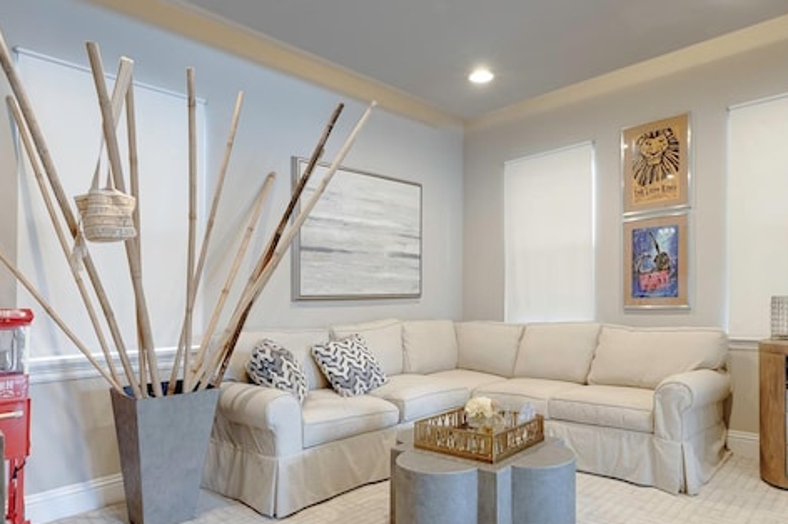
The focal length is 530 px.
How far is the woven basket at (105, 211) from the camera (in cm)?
199.4
